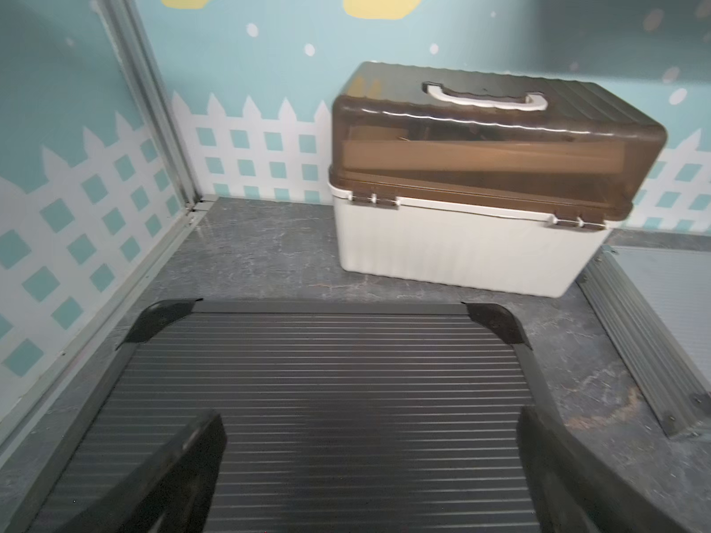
Estimate, in the real 3D scene, the distance from the point at [103, 264] to the point at [438, 177].
A. 28.1 cm B. 46.5 cm
B
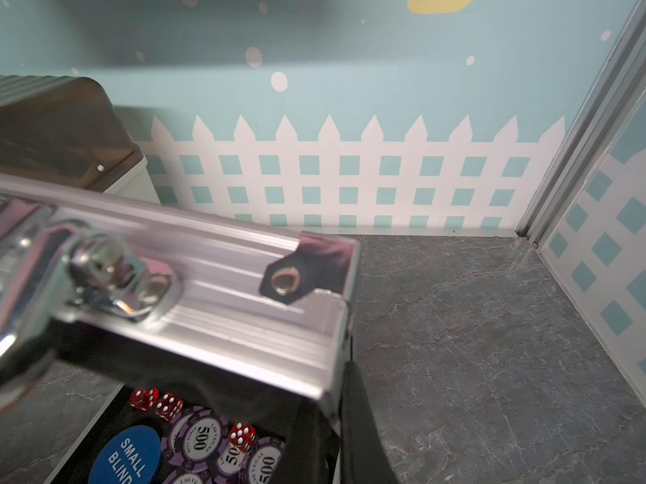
Estimate, in the real 3D scene, the distance from the point at [174, 92] to the point at [143, 140].
A. 17.6 cm B. 9.4 cm
B
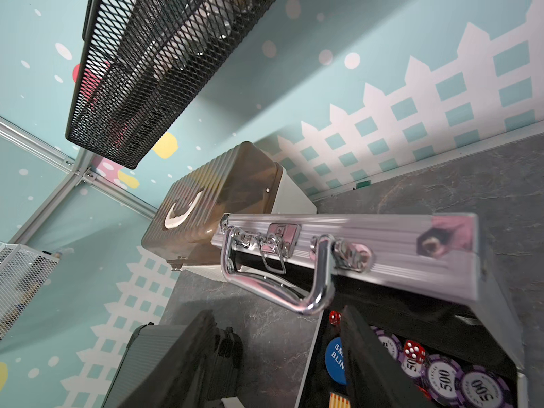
Estimate, in the real 3D scene, the distance from the point at [446, 230] to the point at [374, 63].
A. 30.5 cm B. 123.0 cm C. 61.2 cm D. 15.2 cm
A
